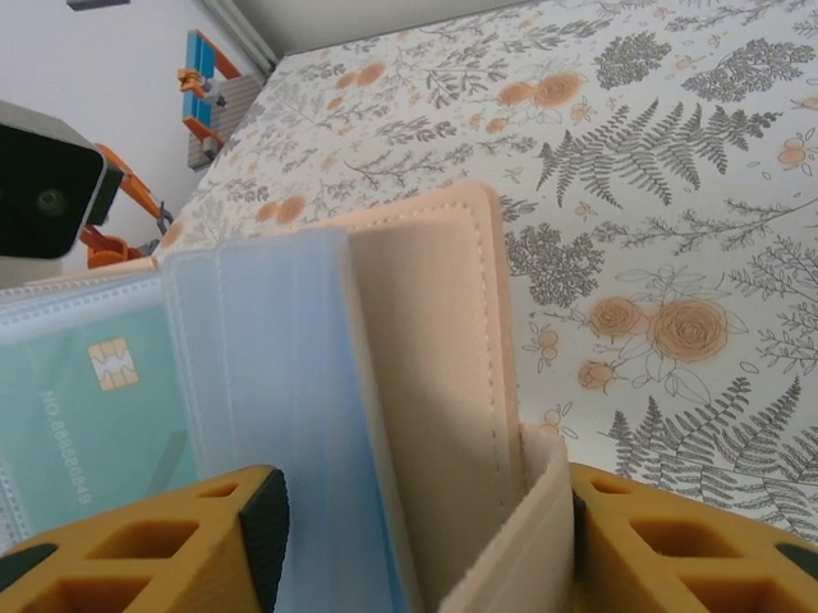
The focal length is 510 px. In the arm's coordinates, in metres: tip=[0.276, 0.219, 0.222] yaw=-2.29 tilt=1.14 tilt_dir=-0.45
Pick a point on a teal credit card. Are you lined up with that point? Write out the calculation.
Teal credit card: at (90, 422)
Spot straight below the gripper: (424, 494)
Gap right in the image ~ -0.072 m
Gap up in the image ~ 0.019 m
Image right, in the arm's axes = (cos(yaw), sin(yaw)) = (cos(-2.29), sin(-2.29)) = (-0.659, -0.752)
Image up, in the arm's axes = (-sin(yaw), cos(yaw)) = (0.752, -0.659)
Move = gap right * image right + gap up * image up = -0.072 * (-0.659, -0.752) + 0.019 * (0.752, -0.659) = (0.062, 0.042) m
Target = tip + move = (0.276, 0.219) + (0.062, 0.042) = (0.338, 0.261) m
Distance to move = sqrt(0.062**2 + 0.042**2) = 0.075 m
Lined up (within 0.02 m)? 0.075 >= 0.02, so no
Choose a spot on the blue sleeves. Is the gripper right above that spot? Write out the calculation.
Blue sleeves: at (267, 409)
Spot straight below the gripper: (424, 494)
Gap right in the image ~ -0.028 m
Gap up in the image ~ 0.017 m
Image right, in the arm's axes = (cos(yaw), sin(yaw)) = (cos(-2.29), sin(-2.29)) = (-0.659, -0.752)
Image up, in the arm's axes = (-sin(yaw), cos(yaw)) = (0.752, -0.659)
Move = gap right * image right + gap up * image up = -0.028 * (-0.659, -0.752) + 0.017 * (0.752, -0.659) = (0.031, 0.010) m
Target = tip + move = (0.276, 0.219) + (0.031, 0.010) = (0.307, 0.229) m
Distance to move = sqrt(0.031**2 + 0.010**2) = 0.033 m
Lined up (within 0.02 m)? 0.033 >= 0.02, so no
